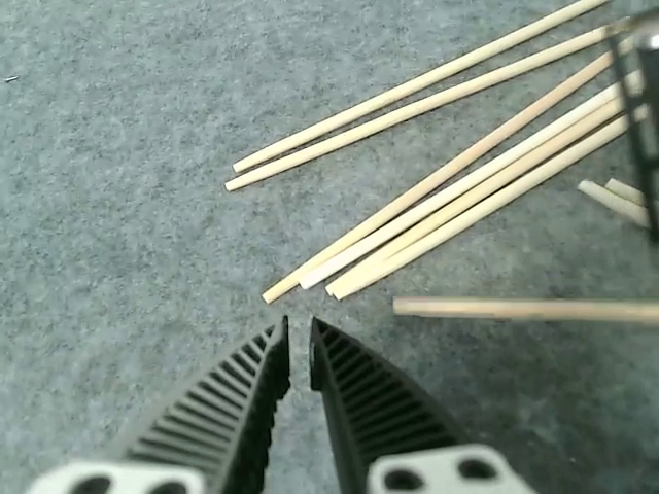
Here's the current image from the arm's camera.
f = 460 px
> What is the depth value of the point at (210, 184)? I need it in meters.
0.214 meters
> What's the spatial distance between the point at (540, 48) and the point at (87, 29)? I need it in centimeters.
25.6 centimeters
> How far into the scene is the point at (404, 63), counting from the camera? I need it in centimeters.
21.8 centimeters
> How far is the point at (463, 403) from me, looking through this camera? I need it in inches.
6.1 inches
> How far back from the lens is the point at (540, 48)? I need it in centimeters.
20.5 centimeters
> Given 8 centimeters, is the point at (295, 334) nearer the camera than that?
no
